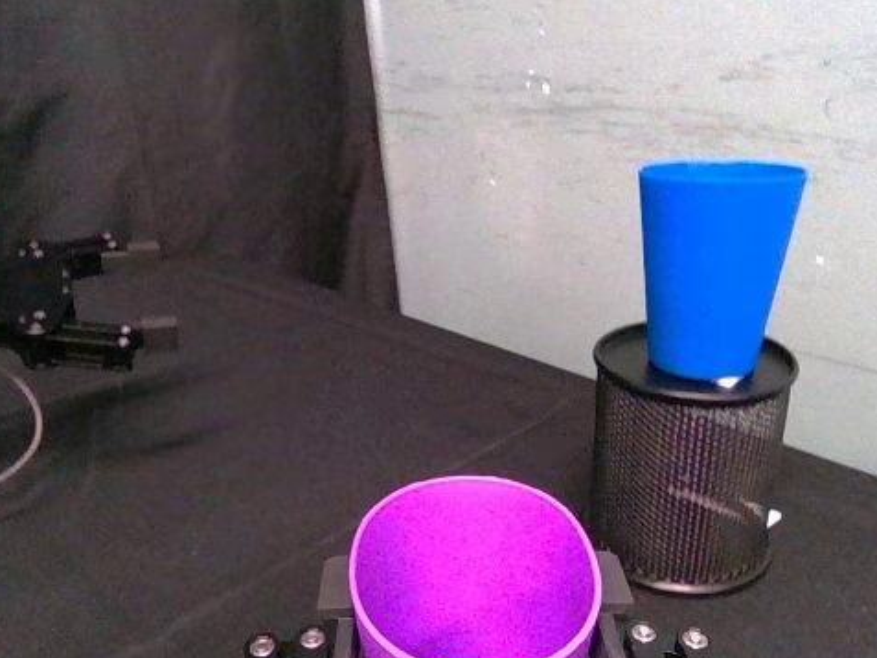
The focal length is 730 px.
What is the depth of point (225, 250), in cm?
94.8
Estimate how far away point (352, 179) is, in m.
1.036
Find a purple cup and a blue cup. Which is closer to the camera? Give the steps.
Purple cup: pixel (475, 623), depth: about 17.5 cm
Blue cup: pixel (719, 271), depth: about 27.2 cm
Comparison: 17.5 < 27.2
Answer: purple cup
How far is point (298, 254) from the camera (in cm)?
101.4
